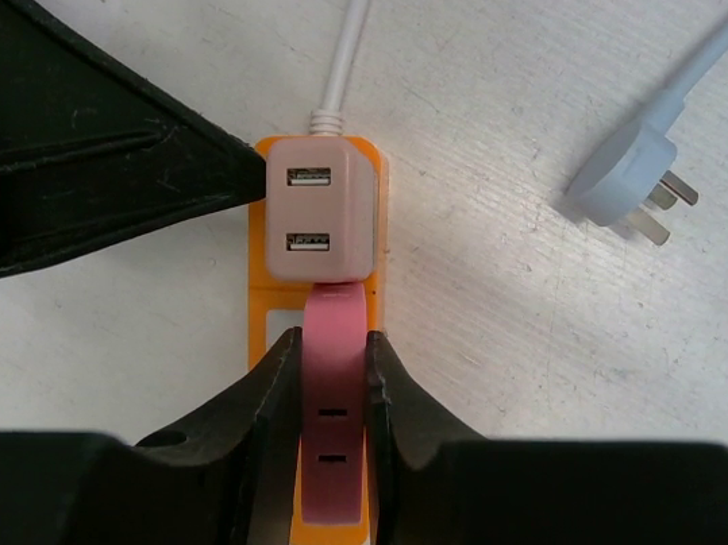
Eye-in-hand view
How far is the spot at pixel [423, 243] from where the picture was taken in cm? 22 centimetres.
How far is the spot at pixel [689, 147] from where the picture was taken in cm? 20 centimetres.
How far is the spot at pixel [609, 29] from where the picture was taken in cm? 20 centimetres.
